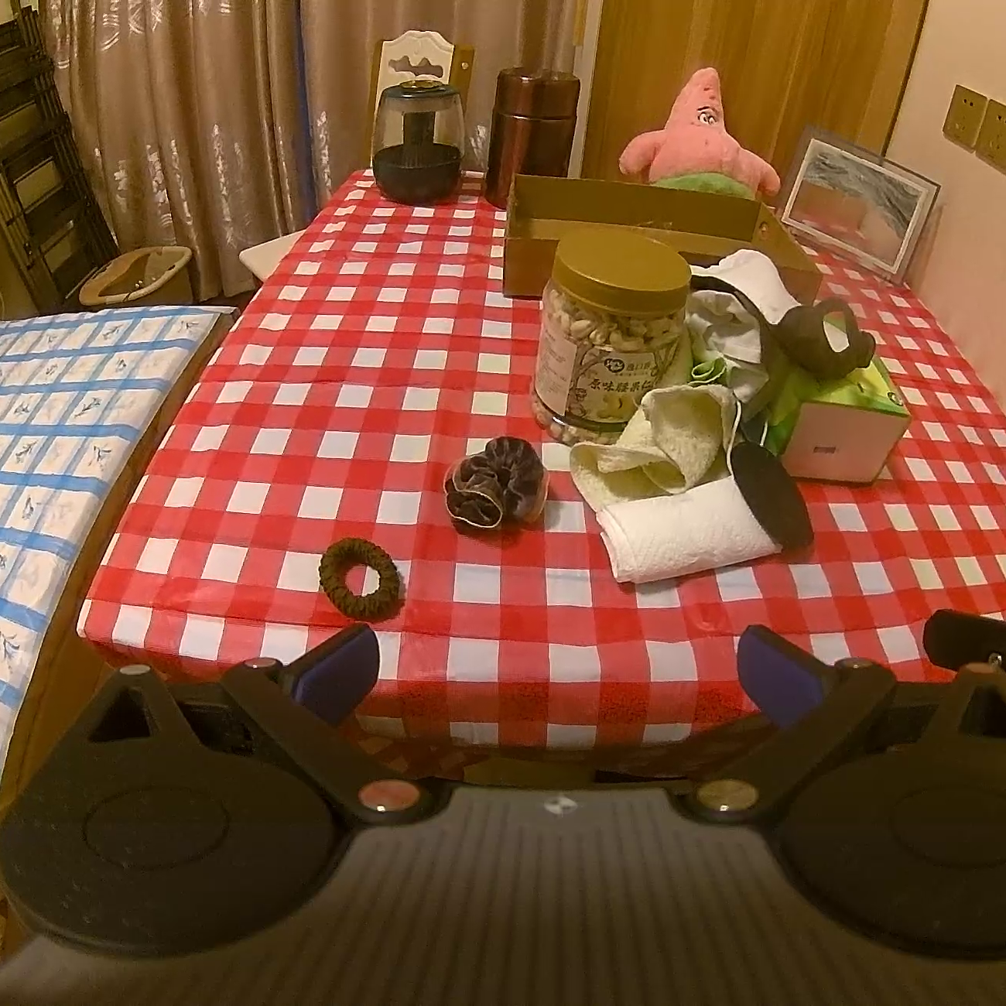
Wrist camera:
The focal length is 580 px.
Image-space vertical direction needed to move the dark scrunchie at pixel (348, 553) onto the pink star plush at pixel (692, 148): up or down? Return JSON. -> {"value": "up"}
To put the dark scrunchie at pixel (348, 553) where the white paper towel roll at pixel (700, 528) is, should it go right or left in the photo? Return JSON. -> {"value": "right"}
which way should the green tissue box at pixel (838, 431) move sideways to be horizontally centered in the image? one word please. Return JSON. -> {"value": "left"}
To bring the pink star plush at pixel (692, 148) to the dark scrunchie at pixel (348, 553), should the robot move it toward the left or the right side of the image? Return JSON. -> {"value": "left"}
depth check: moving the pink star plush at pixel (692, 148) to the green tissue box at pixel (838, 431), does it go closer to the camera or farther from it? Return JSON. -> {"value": "closer"}
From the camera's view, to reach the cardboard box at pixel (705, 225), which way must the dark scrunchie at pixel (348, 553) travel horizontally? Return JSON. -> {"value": "right"}
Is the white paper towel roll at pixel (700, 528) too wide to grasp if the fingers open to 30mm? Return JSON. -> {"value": true}
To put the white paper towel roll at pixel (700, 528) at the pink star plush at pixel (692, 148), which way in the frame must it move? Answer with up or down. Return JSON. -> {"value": "up"}
